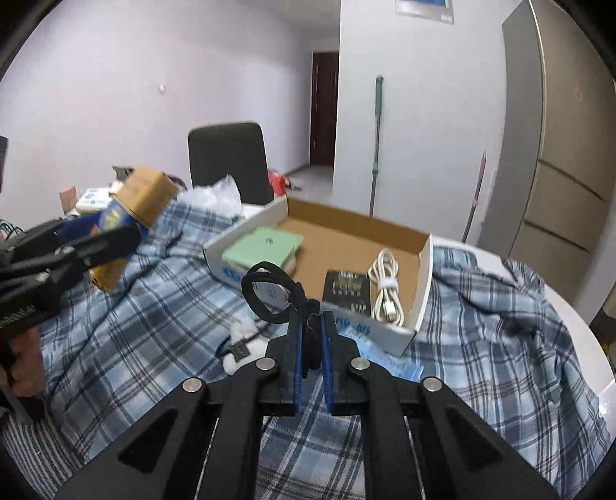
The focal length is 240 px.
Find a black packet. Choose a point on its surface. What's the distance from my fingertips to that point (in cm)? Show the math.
Where the fingertips would meet: pixel (308, 322), depth: about 12.9 cm
Black packet: pixel (347, 292), depth: about 23.2 cm
Ahead = object depth - fingertip depth = 23.2 - 12.9 = 10.3 cm
Right of the fingertips: about 3.9 cm
Down from the fingertips: about -0.1 cm
Distance = sqrt(ahead^2 + right^2 + down^2) = sqrt(10.3^2 + 3.9^2 + (-0.1)^2) = 11.0 cm
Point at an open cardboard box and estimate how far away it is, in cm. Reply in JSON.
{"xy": [340, 240], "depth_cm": 35.1}
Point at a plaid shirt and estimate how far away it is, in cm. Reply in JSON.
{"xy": [162, 308], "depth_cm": 22.5}
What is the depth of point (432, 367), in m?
0.18
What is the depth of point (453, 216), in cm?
116.6
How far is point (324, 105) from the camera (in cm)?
339.0
